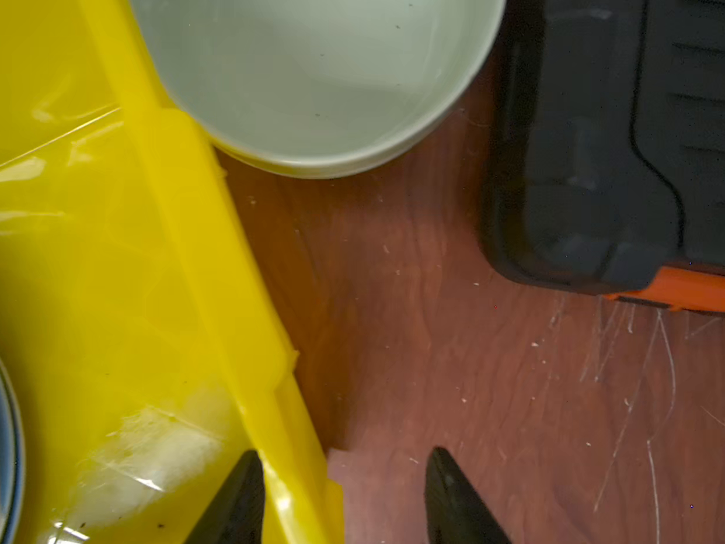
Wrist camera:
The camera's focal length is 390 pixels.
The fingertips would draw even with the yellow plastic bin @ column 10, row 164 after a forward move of 16.2 centimeters.
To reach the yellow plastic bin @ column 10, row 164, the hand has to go left.
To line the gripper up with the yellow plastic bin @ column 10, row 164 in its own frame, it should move 18.8 centimeters left and 2.6 centimeters up.
